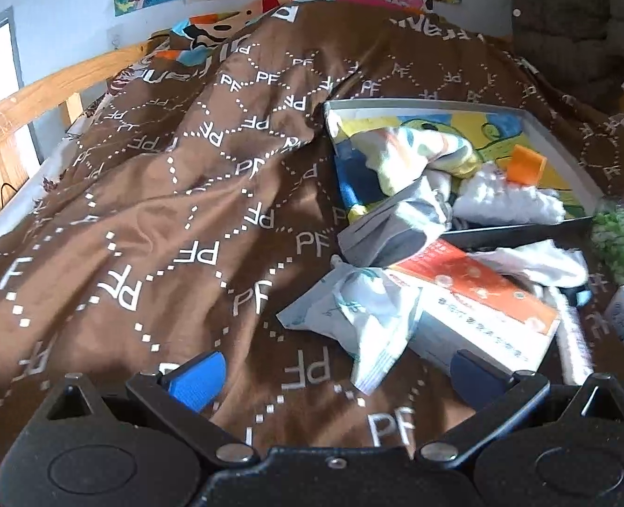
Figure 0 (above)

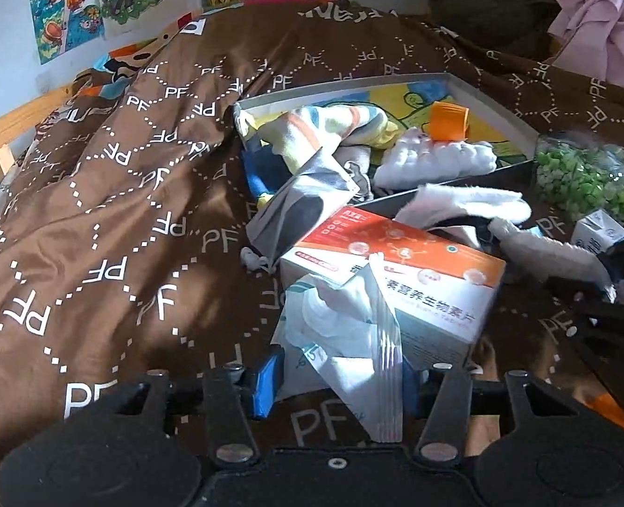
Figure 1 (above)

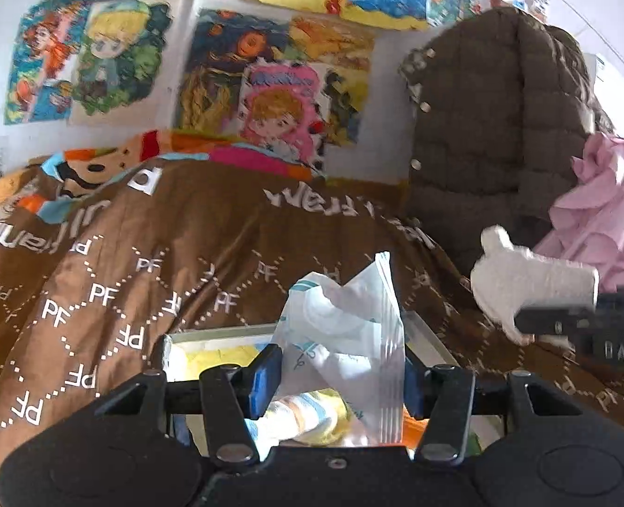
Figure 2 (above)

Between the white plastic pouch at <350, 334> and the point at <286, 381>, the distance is 1.3 inches.
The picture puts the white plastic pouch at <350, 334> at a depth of 5.2 inches.
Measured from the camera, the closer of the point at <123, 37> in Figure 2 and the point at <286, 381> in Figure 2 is the point at <286, 381> in Figure 2.
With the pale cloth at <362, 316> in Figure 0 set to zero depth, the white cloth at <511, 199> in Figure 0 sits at 4.7 inches.
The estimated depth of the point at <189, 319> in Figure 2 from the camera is 16.0 inches.
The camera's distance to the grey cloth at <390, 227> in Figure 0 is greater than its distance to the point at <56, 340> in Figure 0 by 3.9 inches.
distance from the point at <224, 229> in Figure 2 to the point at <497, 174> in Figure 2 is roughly 22.0 inches
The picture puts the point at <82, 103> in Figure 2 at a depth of 29.3 inches.
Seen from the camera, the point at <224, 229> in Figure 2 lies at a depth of 19.8 inches.
